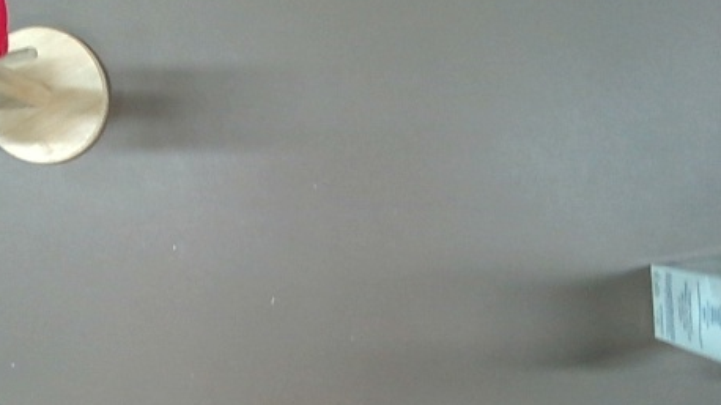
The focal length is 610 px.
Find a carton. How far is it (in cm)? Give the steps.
Position in the image: (720, 322)
Edges: (708, 359), (716, 274)
Size in the image = sqrt((716 - 708)^2 + (359 - 274)^2) = 85 px
True size ≈ 7.1 cm
Distance from the camera = focal length * true size / size in the image = 610 * 7.1 / 85 = 51.0 cm
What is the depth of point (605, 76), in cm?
55.1
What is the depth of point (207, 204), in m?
0.58
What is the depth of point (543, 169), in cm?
56.6
